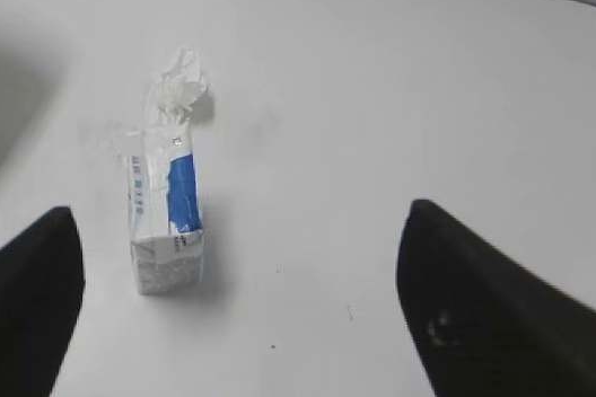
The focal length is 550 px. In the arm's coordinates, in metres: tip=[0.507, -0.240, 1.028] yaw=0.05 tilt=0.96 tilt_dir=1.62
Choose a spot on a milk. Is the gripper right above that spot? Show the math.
Milk: at (164, 217)
Where the gripper would land: (242, 384)
Gap right in the image ≈ -0.037 m
Gap up in the image ≈ 0.062 m
Image right, in the arm's axes = (cos(yaw), sin(yaw)) = (cos(0.05), sin(0.05)) = (0.999, 0.050)
Image up, in the arm's axes = (-sin(yaw), cos(yaw)) = (-0.050, 0.999)
Move = gap right · image right + gap up · image up = -0.037 · (0.999, 0.050) + 0.062 · (-0.050, 0.999) = (-0.040, 0.060) m
Goal = tip + move = (0.507, -0.240) + (-0.040, 0.060) = (0.467, -0.180) m
Length of the move = √((-0.040)² + 0.060²) = 0.072 m
Lined up (within 0.02 m)? 0.072 ≥ 0.02, so no
